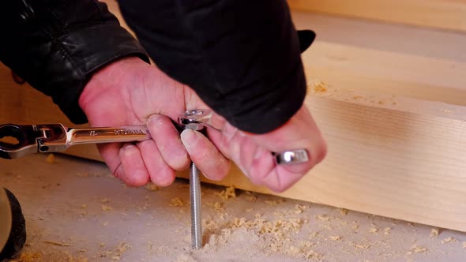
For this image, is the camera closer to the spot at pixel (366, 83) or not, when compared with the metal tool handle at (92, 136)? Reply YES or NO. Answer: NO
depth from camera for the wrench head at (195, 118) Answer: The wrench head at (195, 118) sits about 91.6cm away.
Looking at this photo, is the bolt thread farther from the camera than the spot at pixel (155, 31)? Reply YES or NO. Answer: YES
How much further from the lens than the spot at pixel (216, 48) is the spot at pixel (409, 216)? Answer: 27.1cm behind.
The bolt thread at (195, 207) from the metal tool handle at (92, 136), distance? Answer: The distance is about 11.4cm.
Please determine how far apart the wrench head at (195, 118) and the spot at pixel (155, 31) are. Answer: About 20.4cm.
